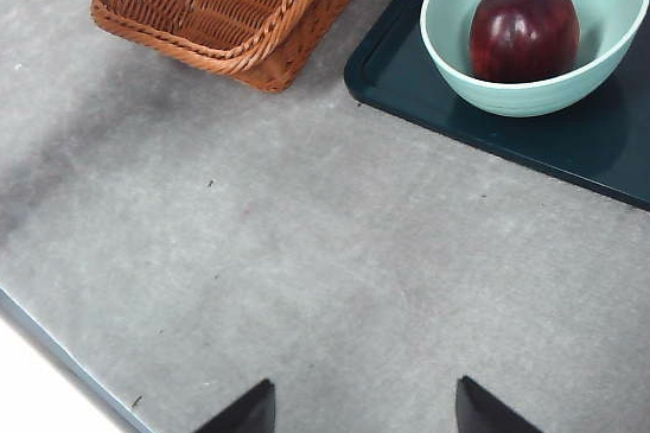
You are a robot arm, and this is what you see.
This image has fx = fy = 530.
Q: To slide the basket near [204, 20] away from the centre of the photo, which side of it should you push on, left or right?
A: Right
Q: To centre the bowl near [610, 8] in the shot, which way should the camera pan, left or right?
A: Right
Q: Which border of the frame, right or left, lies nearest the dark teal rectangular plastic tray near [647, 141]?
A: Right
